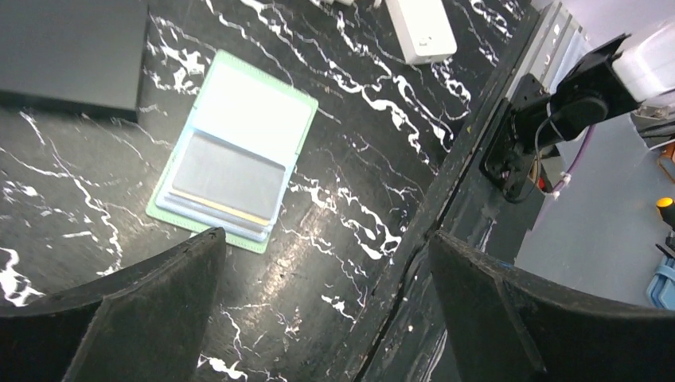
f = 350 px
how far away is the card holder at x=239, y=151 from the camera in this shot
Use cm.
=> 30.3
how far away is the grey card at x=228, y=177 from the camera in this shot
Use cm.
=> 29.4
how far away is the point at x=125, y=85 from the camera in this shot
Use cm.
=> 26.6
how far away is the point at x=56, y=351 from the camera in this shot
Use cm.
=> 5.9
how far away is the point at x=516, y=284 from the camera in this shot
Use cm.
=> 8.4
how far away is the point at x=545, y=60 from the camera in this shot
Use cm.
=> 55.1
